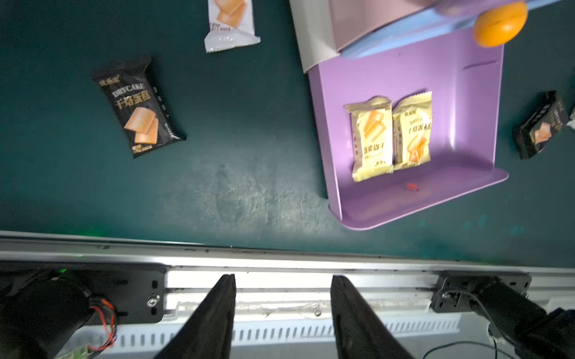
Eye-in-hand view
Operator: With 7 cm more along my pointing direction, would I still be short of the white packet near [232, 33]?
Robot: Yes
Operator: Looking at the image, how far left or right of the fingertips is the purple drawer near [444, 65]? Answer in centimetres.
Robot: Right by 19.3 cm
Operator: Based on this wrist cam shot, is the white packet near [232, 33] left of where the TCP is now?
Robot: Yes
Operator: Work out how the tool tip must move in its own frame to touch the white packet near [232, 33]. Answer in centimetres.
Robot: Left by 5.1 cm / up by 11.6 cm / forward by 17.3 cm
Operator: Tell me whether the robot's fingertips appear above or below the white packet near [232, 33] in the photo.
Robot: Below
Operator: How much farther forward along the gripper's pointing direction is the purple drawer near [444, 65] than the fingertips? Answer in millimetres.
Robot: 210 mm
